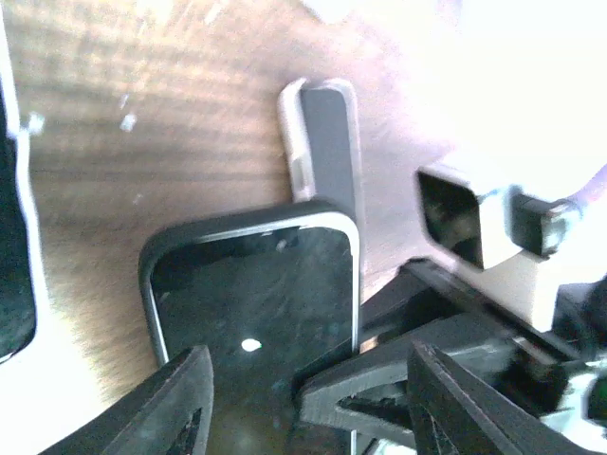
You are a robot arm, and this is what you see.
How do I get my jaws over to the bare dark phone located at 262,291? Need all three directions. 1.6 cm left; 0.1 cm up; 3.2 cm forward
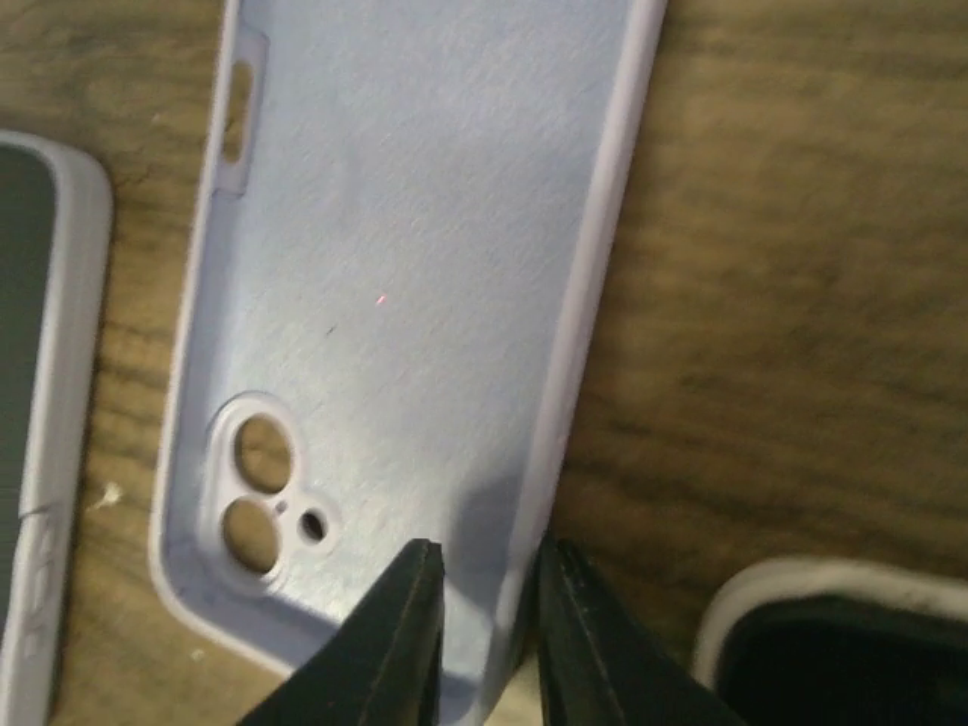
How do I get my jaws over to the case located at 401,242? Need all three directions. 1.6 cm left; 4.6 cm up; 3.4 cm forward
